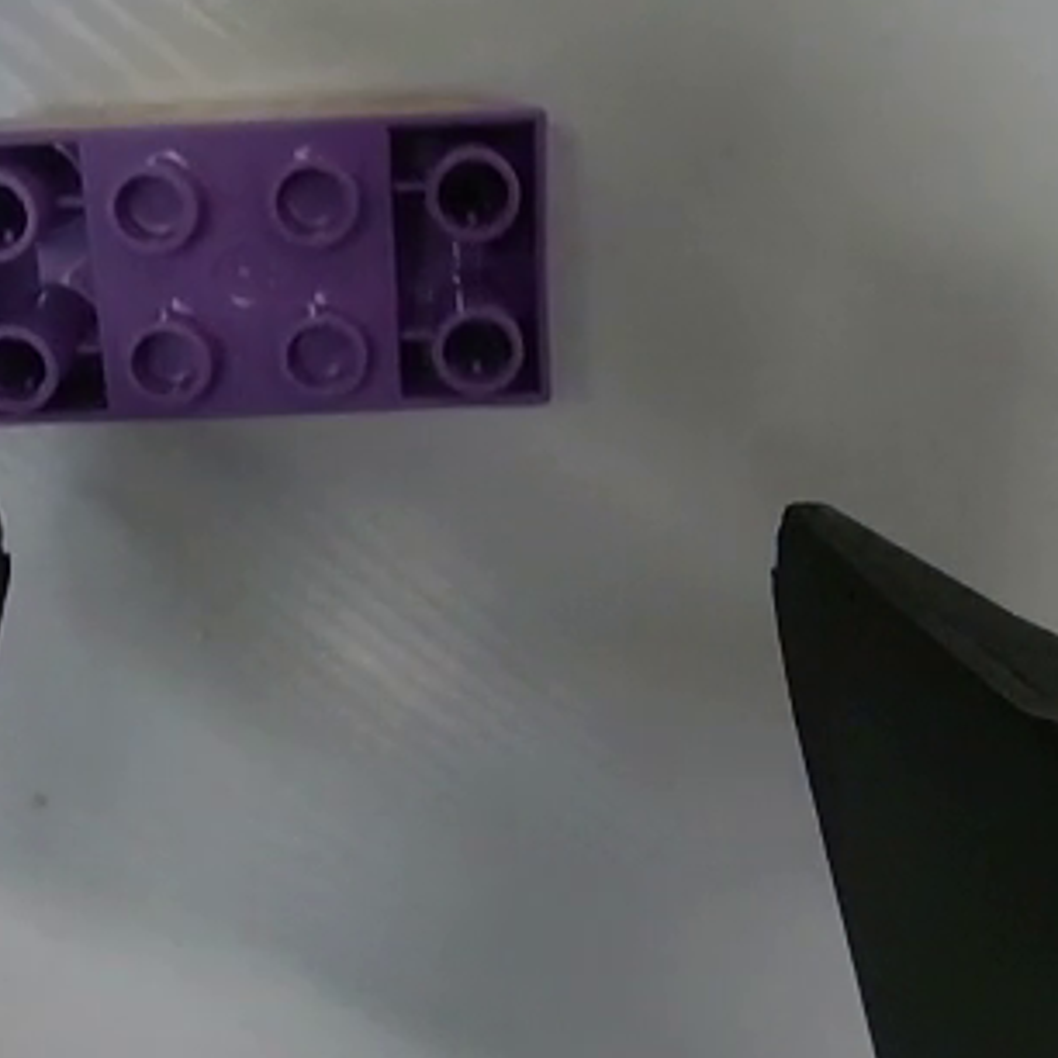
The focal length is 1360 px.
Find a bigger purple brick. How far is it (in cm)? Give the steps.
Location: (209, 261)
Edges: (234, 113), (244, 414)
Size in pixels = sqrt((244 - 234)**2 + (414 - 113)**2) = 301 px
Real size ~ 3.1 cm
Depth = focal length * real size / size in pixels = 1360 * 3.1 / 301 = 14.0 cm
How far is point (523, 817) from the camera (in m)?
0.180
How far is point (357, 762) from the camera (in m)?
0.177
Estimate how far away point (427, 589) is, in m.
0.170
